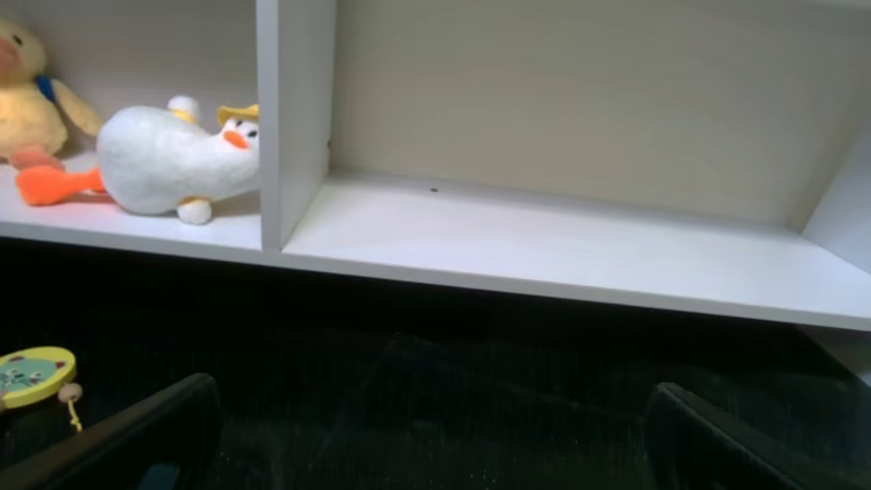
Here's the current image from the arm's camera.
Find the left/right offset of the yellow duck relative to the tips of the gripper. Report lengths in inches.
12.9 in to the left.
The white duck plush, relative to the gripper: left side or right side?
Left.
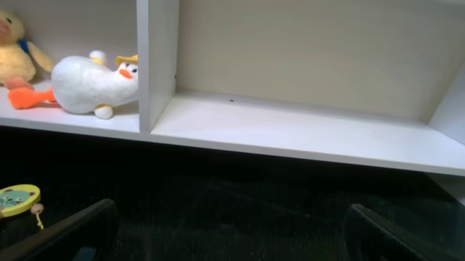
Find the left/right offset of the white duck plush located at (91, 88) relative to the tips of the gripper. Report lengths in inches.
7.0 in to the left.
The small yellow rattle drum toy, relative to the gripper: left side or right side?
Left.
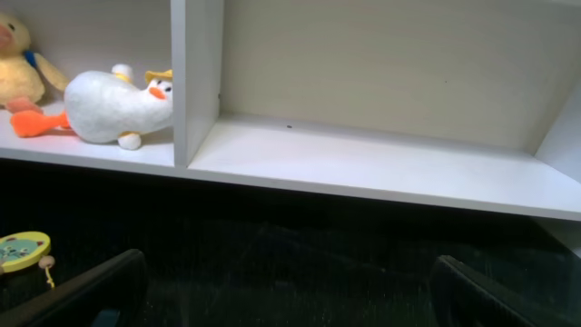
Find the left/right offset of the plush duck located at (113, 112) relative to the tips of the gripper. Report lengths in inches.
7.1 in to the left.
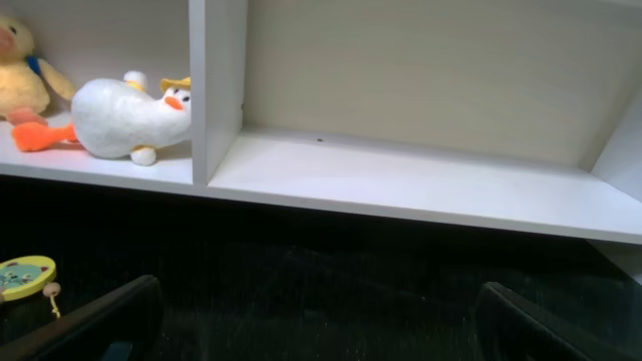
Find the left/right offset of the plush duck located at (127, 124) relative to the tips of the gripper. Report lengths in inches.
7.0 in to the left.
